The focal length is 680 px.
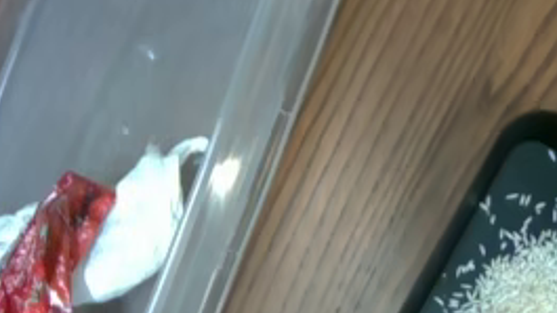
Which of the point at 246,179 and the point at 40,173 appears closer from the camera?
the point at 246,179

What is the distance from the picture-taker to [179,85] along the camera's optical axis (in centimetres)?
41.8

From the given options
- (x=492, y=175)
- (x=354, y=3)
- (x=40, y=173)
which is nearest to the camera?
(x=492, y=175)

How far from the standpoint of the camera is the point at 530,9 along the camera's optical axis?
0.377m

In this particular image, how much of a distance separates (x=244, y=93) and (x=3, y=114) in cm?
18.8

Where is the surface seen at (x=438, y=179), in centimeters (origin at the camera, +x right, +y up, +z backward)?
(9.1, -1.3, -37.9)

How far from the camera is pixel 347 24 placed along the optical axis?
1.319 ft

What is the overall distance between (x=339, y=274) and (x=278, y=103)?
103 mm

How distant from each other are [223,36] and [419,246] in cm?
16.6

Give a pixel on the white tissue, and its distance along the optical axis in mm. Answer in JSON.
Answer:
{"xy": [135, 221], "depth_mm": 380}

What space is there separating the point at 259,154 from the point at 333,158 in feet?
0.137

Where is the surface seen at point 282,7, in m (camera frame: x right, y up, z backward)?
(0.004, 0.070, -0.330)

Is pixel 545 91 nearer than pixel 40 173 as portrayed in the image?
Yes

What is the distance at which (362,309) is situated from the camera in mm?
382

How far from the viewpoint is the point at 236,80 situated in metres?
0.314

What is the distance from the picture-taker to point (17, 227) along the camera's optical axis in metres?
0.396

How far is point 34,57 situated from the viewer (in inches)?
17.40

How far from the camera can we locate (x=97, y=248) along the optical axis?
0.380 m
